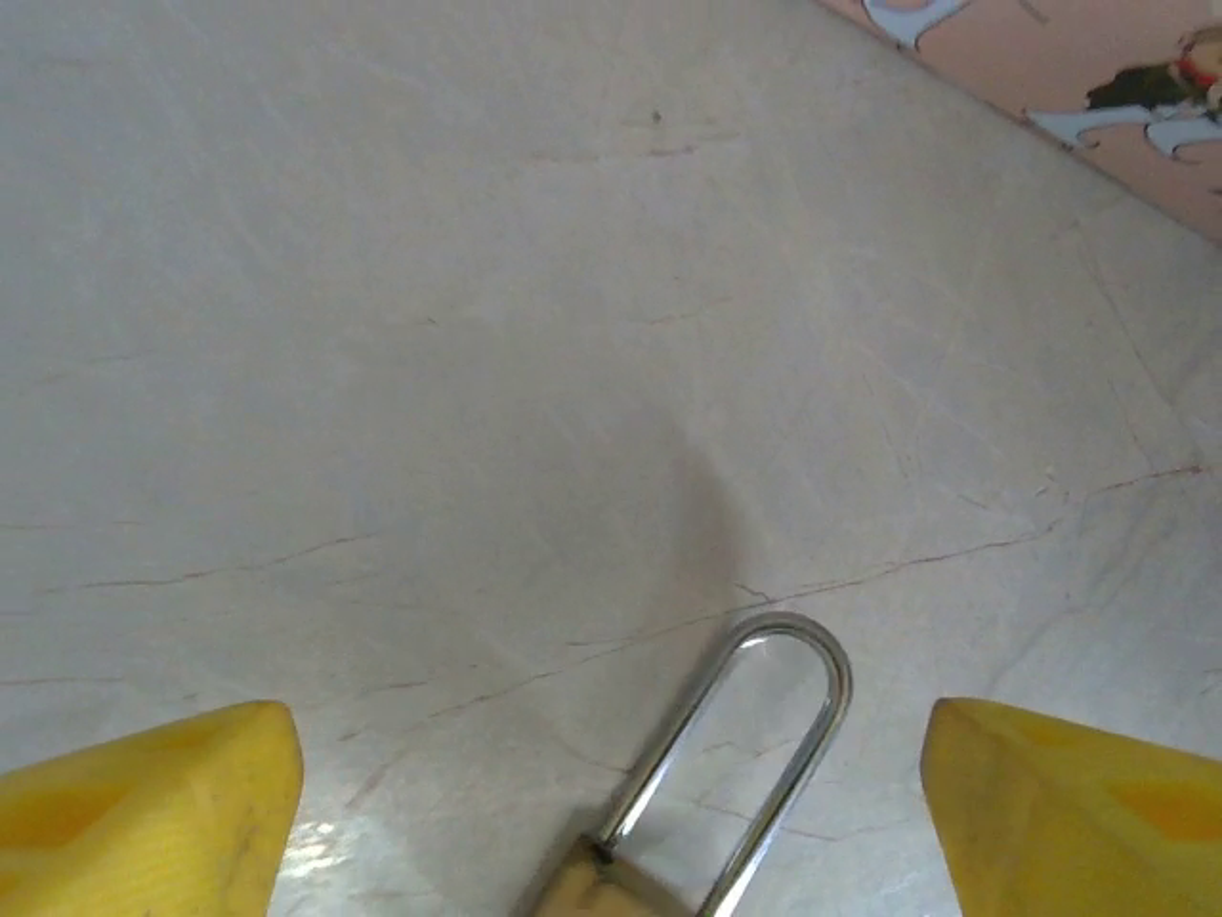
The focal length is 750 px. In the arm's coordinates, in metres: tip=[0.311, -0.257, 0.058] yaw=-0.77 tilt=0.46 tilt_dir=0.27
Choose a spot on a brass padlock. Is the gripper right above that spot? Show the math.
Brass padlock: pixel (596, 883)
Going straight down, the gripper lands at: (551, 652)
Gap right in the image ≈ 0.006 m
Gap up in the image ≈ -0.040 m
Image right, in the arm's axes = (cos(yaw), sin(yaw)) = (cos(-0.77), sin(-0.77)) = (0.718, -0.696)
Image up, in the arm's axes = (-sin(yaw), cos(yaw)) = (0.696, 0.718)
Move = gap right × image right + gap up × image up = 0.006 × (0.718, -0.696) + (-0.040) × (0.696, 0.718) = (-0.024, -0.033) m
Goal = tip + move = (0.311, -0.257) + (-0.024, -0.033) = (0.287, -0.290) m
Length of the move = √((-0.024)² + (-0.033)²) = 0.041 m
Lined up (within 0.02 m)? 0.041 ≥ 0.02, so no
